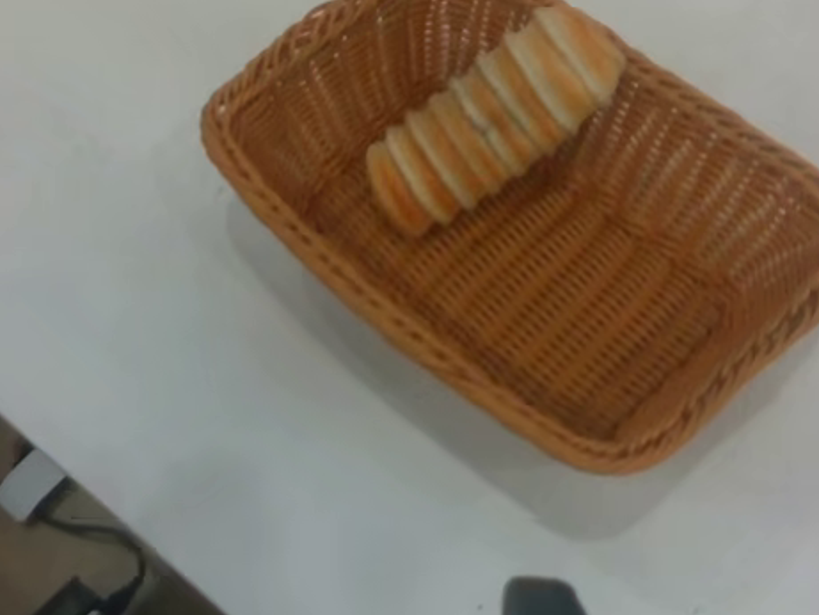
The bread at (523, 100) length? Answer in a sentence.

The estimate for the length of the bread at (523, 100) is 14 cm.

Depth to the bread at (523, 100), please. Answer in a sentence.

The range from the camera to the bread at (523, 100) is 55 cm.

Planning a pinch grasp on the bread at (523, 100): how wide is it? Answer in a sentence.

For the bread at (523, 100), the width is 6 cm.

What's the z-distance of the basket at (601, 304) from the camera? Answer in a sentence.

Measured from the camera, the basket at (601, 304) is 58 cm away.

